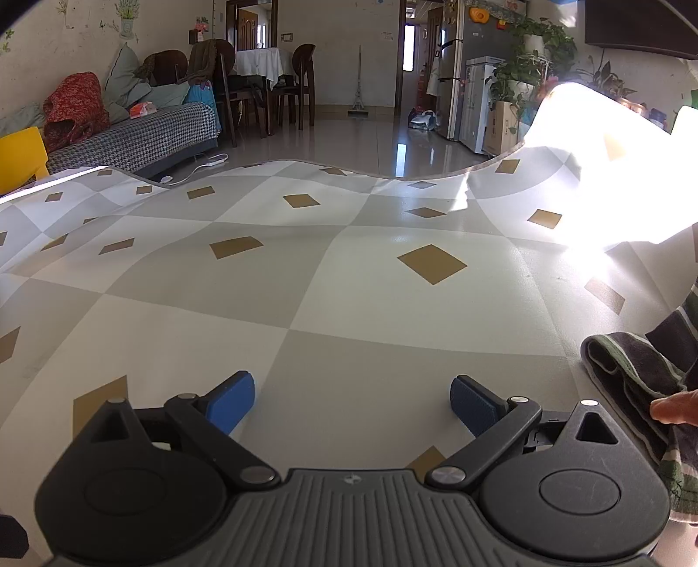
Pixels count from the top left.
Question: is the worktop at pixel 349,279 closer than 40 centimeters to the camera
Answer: Yes

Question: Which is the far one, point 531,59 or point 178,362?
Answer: Point 531,59

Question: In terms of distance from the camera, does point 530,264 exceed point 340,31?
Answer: No

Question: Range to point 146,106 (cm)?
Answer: 125.7 centimeters

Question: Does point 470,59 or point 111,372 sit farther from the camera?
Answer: Point 470,59

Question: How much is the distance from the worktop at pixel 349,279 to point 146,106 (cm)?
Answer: 183.0 centimeters

